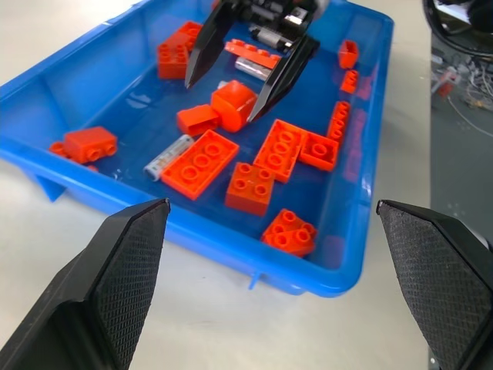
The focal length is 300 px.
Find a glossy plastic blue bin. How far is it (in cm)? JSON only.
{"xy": [45, 103], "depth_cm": 19.7}
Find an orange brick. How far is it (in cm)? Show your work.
Pixel: (249, 193)
Opposite edges: (243, 210), (257, 168)
Span in pixels = √((257 − 243)² + (210 − 168)²) = 44 px
Actual span ≈ 3.3 cm
Distance from the camera = focal length × actual span ÷ span in pixels = 300 × 3.3 ÷ 44 = 22.5 cm
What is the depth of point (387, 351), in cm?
18.6
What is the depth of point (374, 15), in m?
0.342
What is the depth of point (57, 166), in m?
0.154
